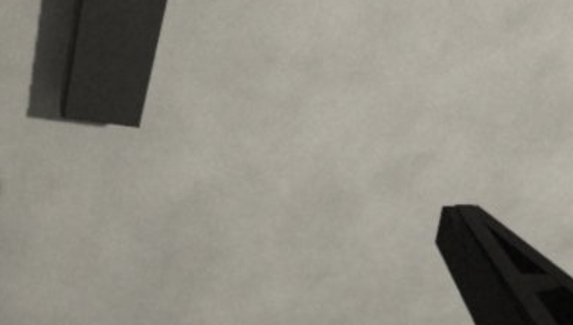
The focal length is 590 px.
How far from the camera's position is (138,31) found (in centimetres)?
18.8

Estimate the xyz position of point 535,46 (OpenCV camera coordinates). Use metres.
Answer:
(0.106, -0.050, 0.269)

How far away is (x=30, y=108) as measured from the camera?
0.670 ft

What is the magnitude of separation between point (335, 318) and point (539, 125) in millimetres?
138

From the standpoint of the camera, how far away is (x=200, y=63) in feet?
0.719

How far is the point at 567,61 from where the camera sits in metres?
0.280

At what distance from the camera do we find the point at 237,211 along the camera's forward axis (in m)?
0.259

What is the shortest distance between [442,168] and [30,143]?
0.185 m

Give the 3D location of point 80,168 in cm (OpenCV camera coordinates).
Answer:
(-8.1, 0.2, 22.3)

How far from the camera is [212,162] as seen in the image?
9.53 inches

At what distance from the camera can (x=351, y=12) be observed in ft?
0.756

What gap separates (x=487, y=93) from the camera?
0.897 feet
